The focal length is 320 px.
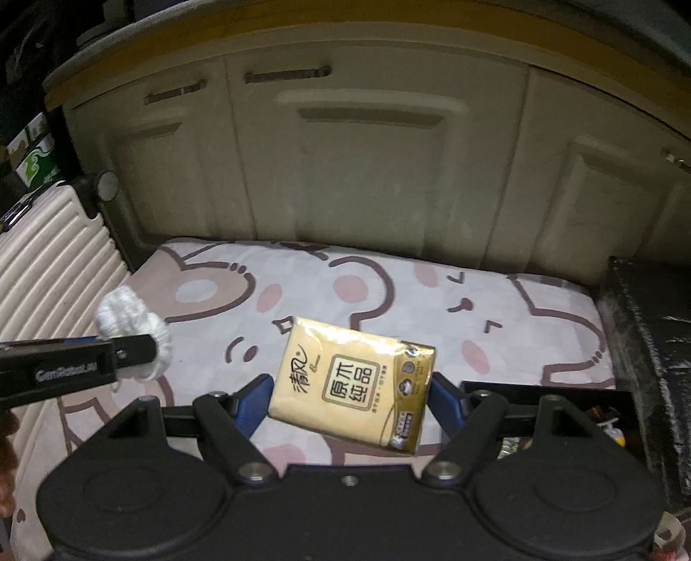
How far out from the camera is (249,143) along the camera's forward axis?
1.218 ft

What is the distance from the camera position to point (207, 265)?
413 mm

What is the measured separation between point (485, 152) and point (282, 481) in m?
0.39

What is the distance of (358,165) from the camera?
1.253 feet

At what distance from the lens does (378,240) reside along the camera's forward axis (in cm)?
45.3

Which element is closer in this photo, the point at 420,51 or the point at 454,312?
the point at 420,51

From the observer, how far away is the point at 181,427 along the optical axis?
79 millimetres

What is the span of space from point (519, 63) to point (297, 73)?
0.25m

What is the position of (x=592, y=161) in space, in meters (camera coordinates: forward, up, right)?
(0.297, 0.174, 0.301)

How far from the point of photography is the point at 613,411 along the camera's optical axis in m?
0.22

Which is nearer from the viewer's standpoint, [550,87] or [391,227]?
[550,87]

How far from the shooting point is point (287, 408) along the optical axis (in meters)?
0.11

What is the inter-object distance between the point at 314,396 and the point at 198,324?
0.28 metres

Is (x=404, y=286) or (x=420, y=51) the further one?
(x=404, y=286)

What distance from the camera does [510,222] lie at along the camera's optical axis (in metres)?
0.39

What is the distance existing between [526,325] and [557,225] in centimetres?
15.1

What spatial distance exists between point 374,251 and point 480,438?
0.41 metres

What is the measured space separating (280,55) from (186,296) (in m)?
0.32

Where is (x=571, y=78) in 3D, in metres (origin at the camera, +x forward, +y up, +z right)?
(0.234, 0.247, 0.243)

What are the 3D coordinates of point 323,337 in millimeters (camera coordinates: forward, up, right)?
(120, -15, -12)

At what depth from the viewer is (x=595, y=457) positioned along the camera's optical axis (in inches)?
1.91
